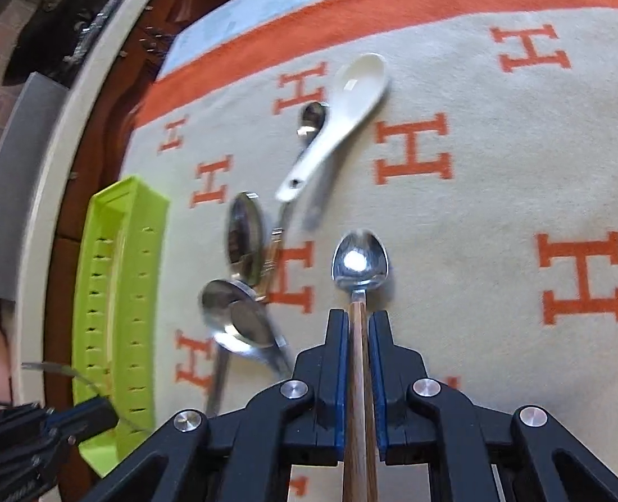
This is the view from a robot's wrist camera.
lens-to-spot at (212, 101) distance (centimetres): 32.3
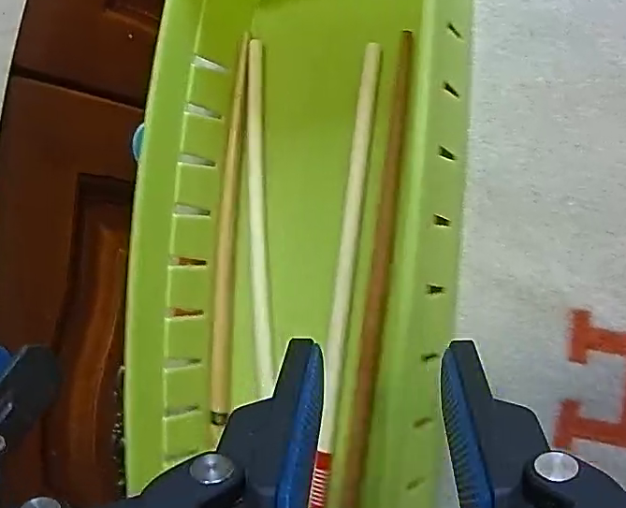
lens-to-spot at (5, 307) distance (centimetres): 30.9
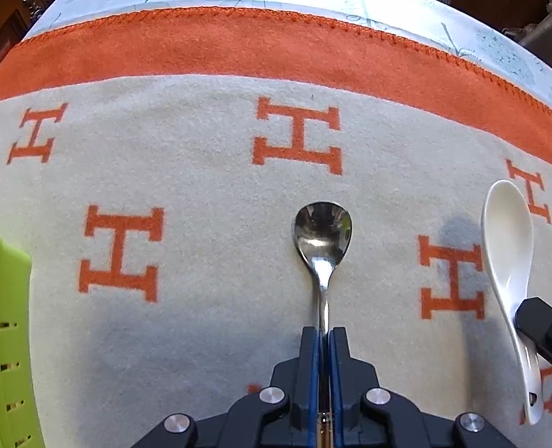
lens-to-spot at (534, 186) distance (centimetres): 16.8
